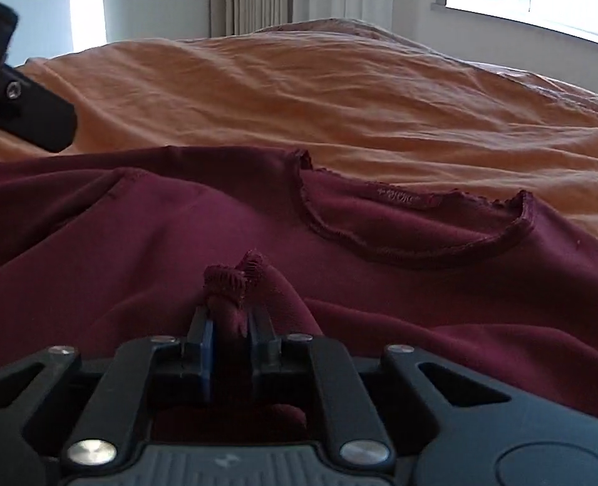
I want to know how far point (35, 305) is from the camera. Use cm. Round it.
Answer: 17
does point (87, 139) exceed 10 cm in distance from the camera
Answer: yes
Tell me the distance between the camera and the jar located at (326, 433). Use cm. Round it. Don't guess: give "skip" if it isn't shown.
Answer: skip
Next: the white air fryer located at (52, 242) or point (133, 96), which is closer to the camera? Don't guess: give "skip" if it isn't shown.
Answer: skip
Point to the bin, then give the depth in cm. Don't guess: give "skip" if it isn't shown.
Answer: skip
